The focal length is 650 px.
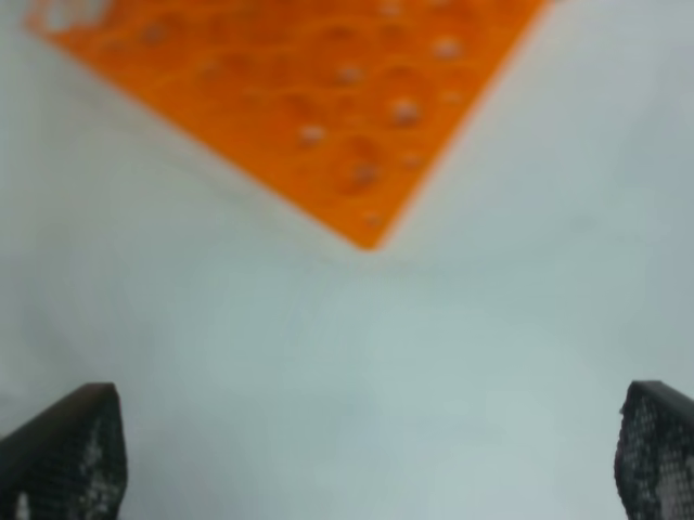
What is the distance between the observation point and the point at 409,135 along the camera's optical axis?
323 millimetres

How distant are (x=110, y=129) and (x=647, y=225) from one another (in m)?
0.287

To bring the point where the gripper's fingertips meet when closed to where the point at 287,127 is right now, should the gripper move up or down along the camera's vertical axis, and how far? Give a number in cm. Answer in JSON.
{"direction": "up", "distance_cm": 9.7}

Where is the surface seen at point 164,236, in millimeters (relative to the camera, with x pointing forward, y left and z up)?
(372, 102, 16)

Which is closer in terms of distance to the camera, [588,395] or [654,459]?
[654,459]

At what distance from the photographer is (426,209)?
35.6cm

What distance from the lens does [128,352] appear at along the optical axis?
1.252 ft

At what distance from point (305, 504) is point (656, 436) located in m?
0.298

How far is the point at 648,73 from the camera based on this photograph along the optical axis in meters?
0.337

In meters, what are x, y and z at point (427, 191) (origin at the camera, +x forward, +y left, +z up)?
(0.355, -0.045, 0.040)

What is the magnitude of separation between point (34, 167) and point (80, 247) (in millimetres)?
50

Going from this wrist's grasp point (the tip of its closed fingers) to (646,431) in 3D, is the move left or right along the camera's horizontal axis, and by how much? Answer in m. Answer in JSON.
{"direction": "right", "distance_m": 0.046}

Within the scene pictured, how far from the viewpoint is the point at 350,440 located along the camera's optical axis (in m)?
0.369

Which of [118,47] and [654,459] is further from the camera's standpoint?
[118,47]

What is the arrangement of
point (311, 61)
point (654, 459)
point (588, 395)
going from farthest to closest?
point (588, 395), point (311, 61), point (654, 459)

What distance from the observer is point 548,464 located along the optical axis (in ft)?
1.166

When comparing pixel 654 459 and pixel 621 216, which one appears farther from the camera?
pixel 621 216

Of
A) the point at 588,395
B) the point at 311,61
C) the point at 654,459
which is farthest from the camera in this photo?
the point at 588,395

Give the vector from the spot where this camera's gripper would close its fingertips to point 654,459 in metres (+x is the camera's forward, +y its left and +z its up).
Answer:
(-0.012, -0.046, -0.001)

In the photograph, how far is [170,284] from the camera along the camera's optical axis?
0.376m

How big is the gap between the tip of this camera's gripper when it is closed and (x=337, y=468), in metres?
0.265

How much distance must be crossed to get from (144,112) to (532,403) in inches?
10.16

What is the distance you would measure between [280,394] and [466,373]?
0.106m

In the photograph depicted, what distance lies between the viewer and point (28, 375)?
1.257ft

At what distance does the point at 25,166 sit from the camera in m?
0.359

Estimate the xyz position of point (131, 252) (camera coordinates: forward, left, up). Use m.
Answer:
(0.375, 0.122, 0.006)

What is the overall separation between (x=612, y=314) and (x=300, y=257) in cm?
16.9
